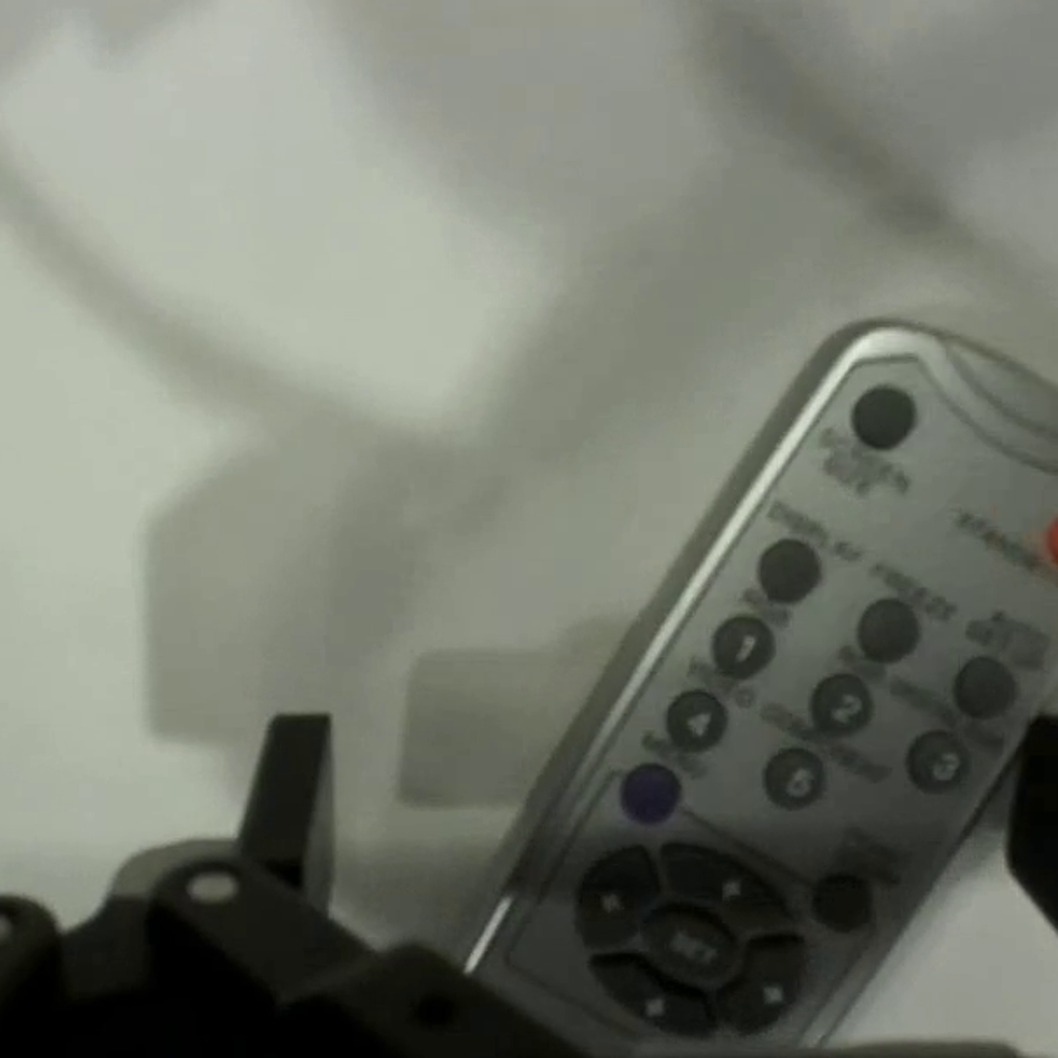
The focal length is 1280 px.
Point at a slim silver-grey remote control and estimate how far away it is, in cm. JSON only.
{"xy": [899, 591], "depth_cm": 15.3}
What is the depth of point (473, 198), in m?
0.156
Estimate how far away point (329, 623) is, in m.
0.168
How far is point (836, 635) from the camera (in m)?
0.154
